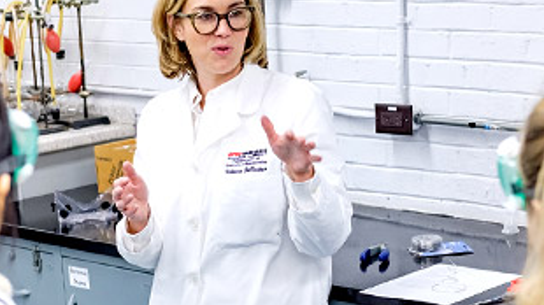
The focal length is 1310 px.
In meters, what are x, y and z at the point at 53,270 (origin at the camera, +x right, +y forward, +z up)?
(-0.59, 3.55, -0.32)

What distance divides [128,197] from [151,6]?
1.59 m

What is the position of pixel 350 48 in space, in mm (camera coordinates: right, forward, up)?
(218, 3653, 291)

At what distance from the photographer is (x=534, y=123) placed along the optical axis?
1.29m

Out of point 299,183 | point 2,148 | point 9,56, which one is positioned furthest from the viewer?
point 9,56

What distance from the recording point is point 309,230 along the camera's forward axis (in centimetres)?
261

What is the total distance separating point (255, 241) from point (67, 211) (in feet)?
3.41

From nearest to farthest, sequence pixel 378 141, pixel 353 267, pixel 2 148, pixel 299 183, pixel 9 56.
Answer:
pixel 2 148 → pixel 299 183 → pixel 353 267 → pixel 378 141 → pixel 9 56

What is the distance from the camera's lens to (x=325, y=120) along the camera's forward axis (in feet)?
9.10

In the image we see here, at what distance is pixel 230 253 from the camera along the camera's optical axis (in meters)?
2.73

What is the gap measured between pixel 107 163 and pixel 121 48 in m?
0.59

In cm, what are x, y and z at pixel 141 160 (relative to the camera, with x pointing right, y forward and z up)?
(-29, 288, -2)

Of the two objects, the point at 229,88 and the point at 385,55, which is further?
the point at 385,55

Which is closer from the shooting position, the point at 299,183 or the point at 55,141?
the point at 299,183

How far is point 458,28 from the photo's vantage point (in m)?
3.41

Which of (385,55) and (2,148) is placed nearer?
(2,148)

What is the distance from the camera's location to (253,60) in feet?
9.56

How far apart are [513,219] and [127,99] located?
149 cm

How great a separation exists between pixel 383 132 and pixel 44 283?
102 cm

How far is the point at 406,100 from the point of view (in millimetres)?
3543

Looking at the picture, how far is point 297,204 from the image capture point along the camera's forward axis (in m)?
2.58

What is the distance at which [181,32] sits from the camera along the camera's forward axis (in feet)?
9.35

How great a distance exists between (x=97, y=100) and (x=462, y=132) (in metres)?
1.45
